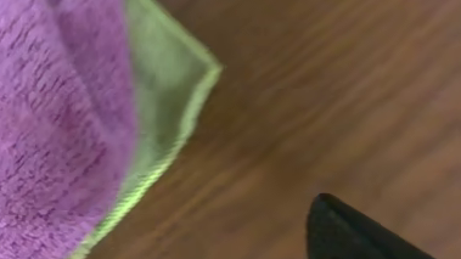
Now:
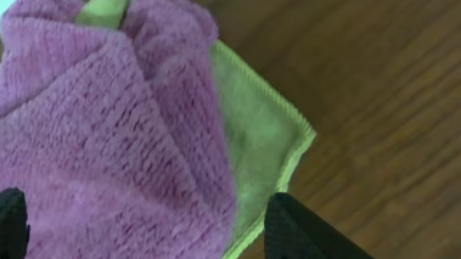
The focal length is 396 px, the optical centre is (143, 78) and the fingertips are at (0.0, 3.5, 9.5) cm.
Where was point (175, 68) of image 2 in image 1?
out of view
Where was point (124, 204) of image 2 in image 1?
[18, 133]
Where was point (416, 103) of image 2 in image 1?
[315, 43]
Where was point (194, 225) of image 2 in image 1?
[89, 147]
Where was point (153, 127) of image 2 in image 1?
[50, 47]
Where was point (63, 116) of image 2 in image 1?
out of view
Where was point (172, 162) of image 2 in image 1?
[67, 82]
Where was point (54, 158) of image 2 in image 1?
out of view
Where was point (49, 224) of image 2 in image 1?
out of view
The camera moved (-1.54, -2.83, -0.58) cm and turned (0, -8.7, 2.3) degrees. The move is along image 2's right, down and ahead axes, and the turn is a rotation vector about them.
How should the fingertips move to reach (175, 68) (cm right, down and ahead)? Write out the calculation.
In image 1: out of view, so can't triangulate
Depth by eye: about 16.7 cm
Right of the camera = (x - centre x) * depth / focal length = (175 - 143) * 16.7 / 396 = 1.3 cm
Down from the camera = (y - centre y) * depth / focal length = (68 - 78) * 16.7 / 396 = -0.4 cm
Offset = (right, down, depth) - fingertips = (1.3, -0.4, 16.7) - (0.0, 3.5, 9.5) = (1.3, -3.9, 7.2) cm
Between the fingers? no
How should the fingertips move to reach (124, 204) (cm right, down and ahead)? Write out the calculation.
In image 1: (18, 133)
Lens distortion: small
Corrected for the turn = (18, 133) rotated by (0, 8.7, -2.3) degrees = (84, 135)
Shift in y = 135 - 204 = -69 px
Pixels from centre = 135 - 78 = 57 px
Depth = (focal length * move down - pixels from centre * move ahead) / shift = (396 * (-2.83) - 57 * (-0.58)) / (-69) = (-1120.68 - (-33.06)) / (-69) = -1087.62 / (-69) = 15.8 cm
Right of the camera = (x - centre x) * depth / focal length = (124 - 143) * 15.8 / 396 = -0.8 cm
Down from the camera = (y - centre y) * depth / focal length = (204 - 78) * 15.8 / 396 = 5.0 cm
Offset = (right, down, depth) - fingertips = (-0.8, 5.0, 15.8) - (0.0, 3.5, 9.5) = (-0.8, 1.5, 6.3) cm
Between the fingers? no
